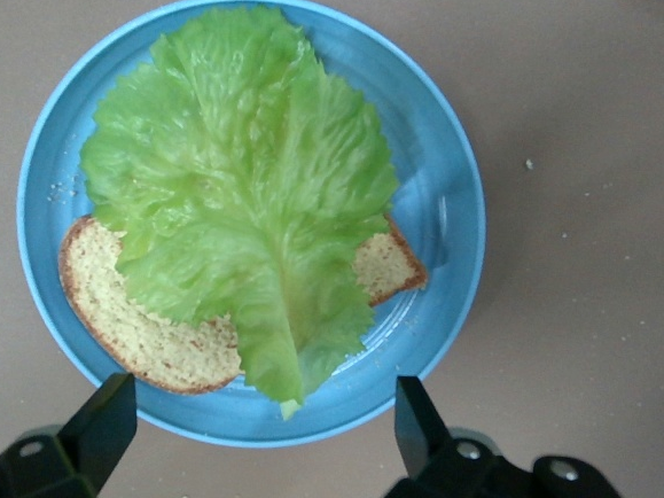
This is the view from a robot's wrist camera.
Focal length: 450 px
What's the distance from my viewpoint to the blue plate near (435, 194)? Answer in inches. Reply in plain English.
Relative to the camera, the blue plate near (435, 194) sits at a depth of 8 in.
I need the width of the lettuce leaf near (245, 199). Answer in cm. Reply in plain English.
The breadth of the lettuce leaf near (245, 199) is about 14 cm.
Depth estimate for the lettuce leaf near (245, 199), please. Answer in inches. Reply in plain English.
The z-distance from the camera to the lettuce leaf near (245, 199) is 6 in.
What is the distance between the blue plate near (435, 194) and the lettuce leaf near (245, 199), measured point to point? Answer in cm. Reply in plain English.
In the real scene, the blue plate near (435, 194) and the lettuce leaf near (245, 199) are separated by 8 cm, point to point.
